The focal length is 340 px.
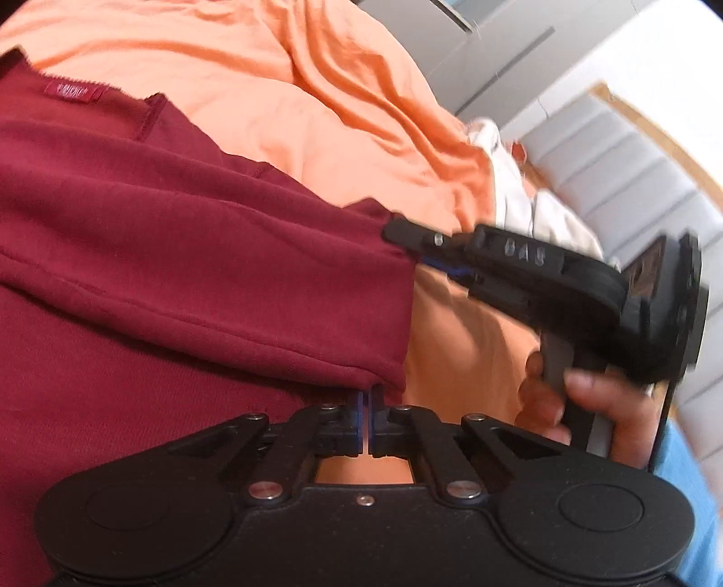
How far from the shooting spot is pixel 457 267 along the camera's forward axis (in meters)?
0.19

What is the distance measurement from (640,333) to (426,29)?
62.74 inches

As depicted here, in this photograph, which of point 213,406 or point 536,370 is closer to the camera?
point 213,406

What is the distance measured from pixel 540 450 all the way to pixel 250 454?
7.6 centimetres

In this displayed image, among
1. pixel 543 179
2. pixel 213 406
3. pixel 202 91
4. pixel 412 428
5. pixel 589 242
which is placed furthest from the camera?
pixel 543 179

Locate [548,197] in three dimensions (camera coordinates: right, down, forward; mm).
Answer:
(374, -233, 595)

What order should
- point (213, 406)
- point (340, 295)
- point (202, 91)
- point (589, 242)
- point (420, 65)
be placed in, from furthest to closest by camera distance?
1. point (420, 65)
2. point (589, 242)
3. point (202, 91)
4. point (340, 295)
5. point (213, 406)

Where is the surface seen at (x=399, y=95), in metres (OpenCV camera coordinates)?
(0.054, -0.356, 0.477)

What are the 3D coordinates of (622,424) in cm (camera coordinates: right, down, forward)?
(13.7, 6.1, 13.4)

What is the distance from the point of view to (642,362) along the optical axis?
12.6 cm

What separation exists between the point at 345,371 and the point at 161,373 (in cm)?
7.9

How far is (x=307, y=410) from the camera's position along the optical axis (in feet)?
0.34

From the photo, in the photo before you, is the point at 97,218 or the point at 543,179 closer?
the point at 97,218

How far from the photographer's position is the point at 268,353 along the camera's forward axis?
0.14 meters

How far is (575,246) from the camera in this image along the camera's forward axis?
51.2 centimetres

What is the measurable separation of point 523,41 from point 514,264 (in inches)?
69.14

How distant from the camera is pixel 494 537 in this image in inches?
1.78

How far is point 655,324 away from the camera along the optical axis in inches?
4.64

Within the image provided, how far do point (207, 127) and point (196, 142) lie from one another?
0.06 meters

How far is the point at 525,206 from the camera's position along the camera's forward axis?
1.817ft

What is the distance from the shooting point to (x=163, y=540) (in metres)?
0.04

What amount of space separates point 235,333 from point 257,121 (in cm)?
23.7
